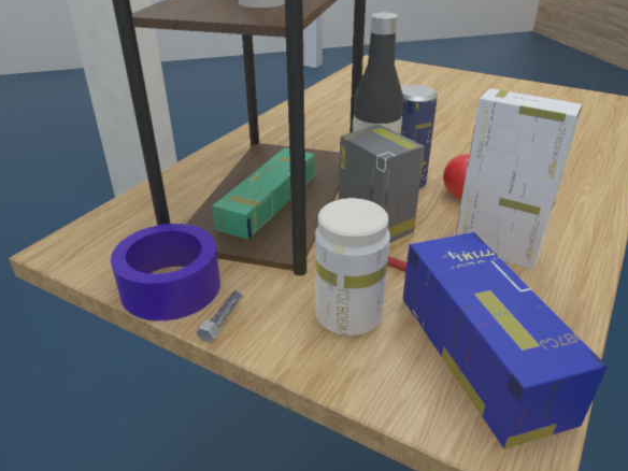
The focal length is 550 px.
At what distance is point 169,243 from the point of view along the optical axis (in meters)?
0.601

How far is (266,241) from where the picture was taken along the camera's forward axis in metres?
0.644

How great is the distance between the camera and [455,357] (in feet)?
1.554

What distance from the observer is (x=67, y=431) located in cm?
128.5

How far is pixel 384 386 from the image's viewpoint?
47.3cm

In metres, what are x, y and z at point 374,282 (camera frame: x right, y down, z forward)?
(0.054, 0.042, 0.490)

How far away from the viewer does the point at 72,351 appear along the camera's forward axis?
1502mm

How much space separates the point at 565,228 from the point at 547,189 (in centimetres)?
14.8

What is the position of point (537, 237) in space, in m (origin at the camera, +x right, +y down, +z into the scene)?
(0.239, 0.002, 0.588)

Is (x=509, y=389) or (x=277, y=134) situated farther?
(x=277, y=134)

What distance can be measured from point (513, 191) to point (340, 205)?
204 millimetres

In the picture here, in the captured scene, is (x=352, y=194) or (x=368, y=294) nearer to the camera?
(x=368, y=294)

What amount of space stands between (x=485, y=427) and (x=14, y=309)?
1.595 metres

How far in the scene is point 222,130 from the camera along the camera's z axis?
275.8cm

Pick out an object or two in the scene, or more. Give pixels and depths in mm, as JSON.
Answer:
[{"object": "bolt", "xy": [213, 327], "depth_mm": 511}, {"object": "box", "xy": [383, 174], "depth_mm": 591}]

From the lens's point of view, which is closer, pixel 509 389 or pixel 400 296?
pixel 509 389

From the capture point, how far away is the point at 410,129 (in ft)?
2.314

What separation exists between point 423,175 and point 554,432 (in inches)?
15.70
